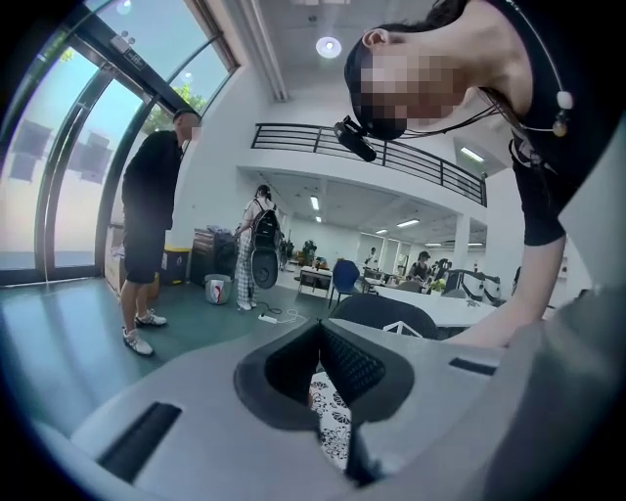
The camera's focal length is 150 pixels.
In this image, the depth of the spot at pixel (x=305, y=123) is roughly 288.4 cm.
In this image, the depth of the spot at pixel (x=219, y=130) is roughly 197.2 cm.
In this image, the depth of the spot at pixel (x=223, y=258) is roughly 201.4 cm.
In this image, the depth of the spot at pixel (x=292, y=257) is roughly 600.6 cm.
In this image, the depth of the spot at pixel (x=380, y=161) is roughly 276.2 cm.
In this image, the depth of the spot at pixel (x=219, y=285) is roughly 149.7 cm.
